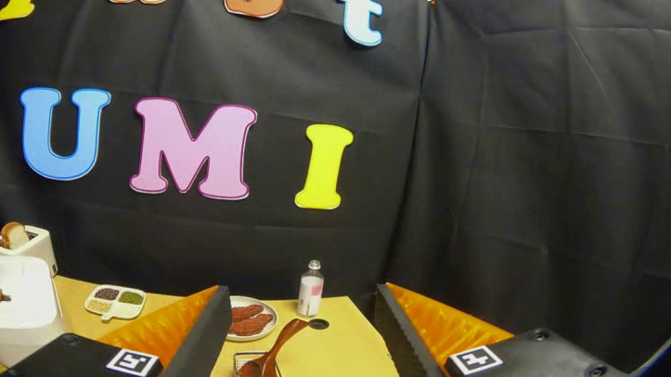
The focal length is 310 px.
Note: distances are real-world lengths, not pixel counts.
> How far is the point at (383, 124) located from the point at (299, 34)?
45.4 centimetres
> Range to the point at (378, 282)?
112.9 centimetres
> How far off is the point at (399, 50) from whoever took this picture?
102.1 centimetres
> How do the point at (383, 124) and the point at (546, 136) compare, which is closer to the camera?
The point at (546, 136)
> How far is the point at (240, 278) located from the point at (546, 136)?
106.9 centimetres
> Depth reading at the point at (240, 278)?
89.6 centimetres
